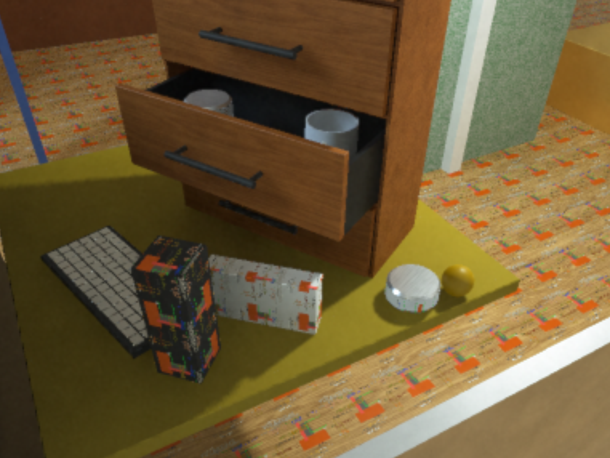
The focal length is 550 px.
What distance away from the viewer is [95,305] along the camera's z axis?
33.08 inches

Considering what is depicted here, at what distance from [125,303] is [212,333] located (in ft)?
0.586

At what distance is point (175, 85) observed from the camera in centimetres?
93.3

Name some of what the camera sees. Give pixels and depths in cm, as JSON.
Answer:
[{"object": "ball", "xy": [457, 281], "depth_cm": 84.8}, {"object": "can", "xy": [412, 289], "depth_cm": 84.3}, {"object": "box", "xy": [266, 293], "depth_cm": 78.7}]

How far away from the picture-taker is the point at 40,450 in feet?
2.925

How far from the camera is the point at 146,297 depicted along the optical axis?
66.1cm

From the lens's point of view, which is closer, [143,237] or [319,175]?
[319,175]

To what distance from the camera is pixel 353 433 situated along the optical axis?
55.45 inches

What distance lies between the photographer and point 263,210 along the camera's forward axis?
31.56 inches

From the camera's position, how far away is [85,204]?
108.6 cm

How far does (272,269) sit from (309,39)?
12.48 inches

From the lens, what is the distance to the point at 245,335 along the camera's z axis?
0.810m

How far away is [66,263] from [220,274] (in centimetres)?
30.3

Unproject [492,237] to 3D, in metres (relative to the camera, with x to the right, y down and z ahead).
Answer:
(0.717, 0.036, 2.093)

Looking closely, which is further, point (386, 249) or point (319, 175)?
point (386, 249)

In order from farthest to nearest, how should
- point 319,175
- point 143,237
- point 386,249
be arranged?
point 143,237, point 386,249, point 319,175

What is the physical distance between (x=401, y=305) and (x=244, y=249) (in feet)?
0.989

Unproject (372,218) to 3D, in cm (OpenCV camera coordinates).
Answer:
(10.2, -1.5, 83.7)
